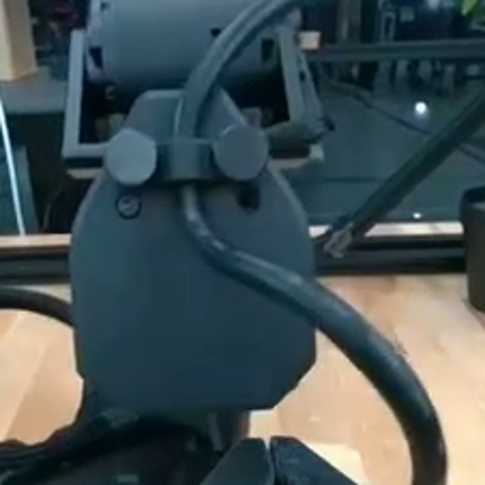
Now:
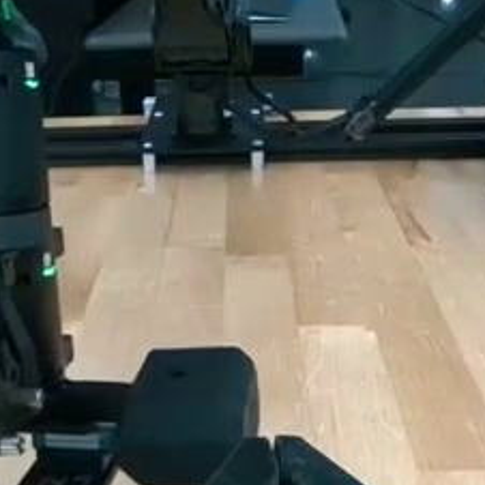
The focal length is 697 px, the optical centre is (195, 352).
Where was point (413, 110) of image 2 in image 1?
[390, 226]
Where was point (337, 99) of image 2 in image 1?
[321, 213]
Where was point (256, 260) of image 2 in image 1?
hidden
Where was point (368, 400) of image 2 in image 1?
out of view
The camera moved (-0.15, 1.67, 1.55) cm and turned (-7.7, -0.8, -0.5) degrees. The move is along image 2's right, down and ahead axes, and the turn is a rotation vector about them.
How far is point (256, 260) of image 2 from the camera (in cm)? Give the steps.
Match in image 1: hidden, so can't triangulate
Estimated depth ~ 51.8 cm
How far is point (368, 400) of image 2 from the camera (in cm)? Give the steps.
Match in image 1: out of view, so can't triangulate
Estimated depth ~ 37.8 cm
